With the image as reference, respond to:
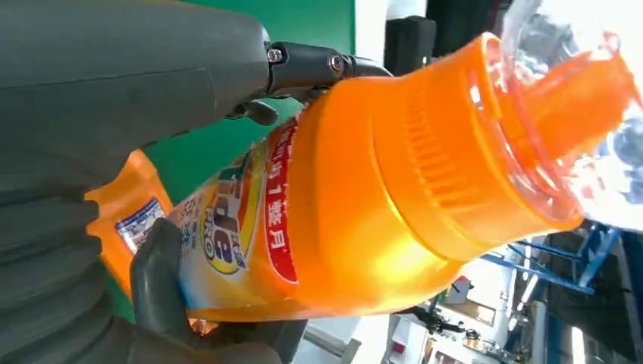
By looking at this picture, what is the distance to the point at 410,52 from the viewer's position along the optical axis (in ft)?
2.12

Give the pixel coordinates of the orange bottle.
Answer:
(364, 197)
